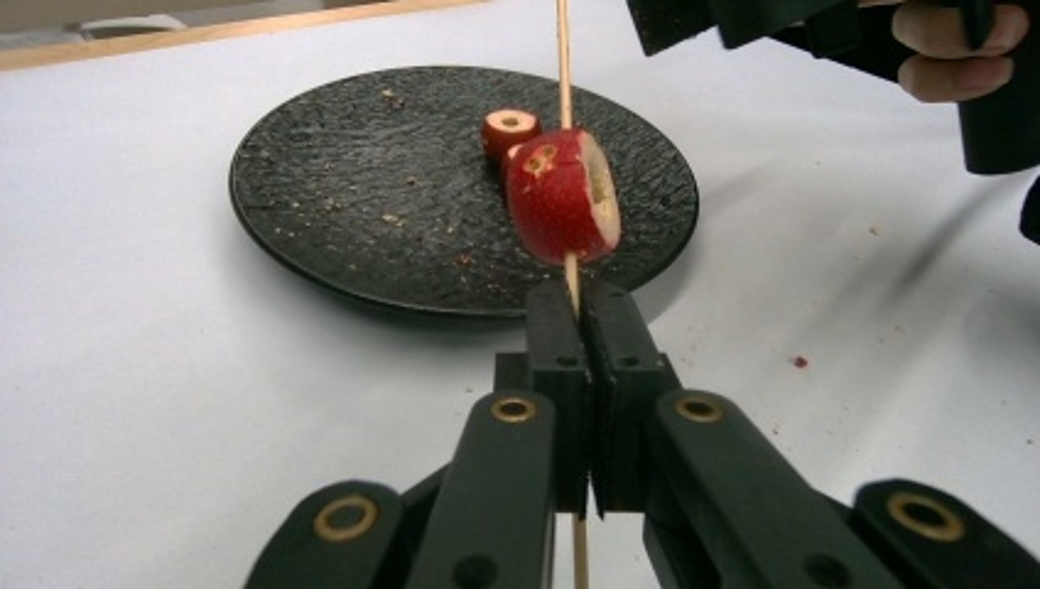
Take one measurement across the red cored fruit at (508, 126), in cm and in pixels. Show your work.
Actual span ≈ 2.8 cm
Edges: (484, 143), (529, 113)
Span in pixels = sqrt((529 - 484)^2 + (143 - 113)^2) = 54 px
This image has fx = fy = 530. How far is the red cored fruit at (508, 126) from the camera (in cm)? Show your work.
Depth = focal length * actual span / span in pixels = 530 * 2.8 / 54 = 27.5 cm
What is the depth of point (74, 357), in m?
0.175
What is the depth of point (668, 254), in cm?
20.9
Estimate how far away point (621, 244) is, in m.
0.223
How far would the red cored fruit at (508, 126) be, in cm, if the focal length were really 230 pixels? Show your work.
Depth = focal length * actual span / span in pixels = 230 * 2.8 / 54 = 11.9 cm
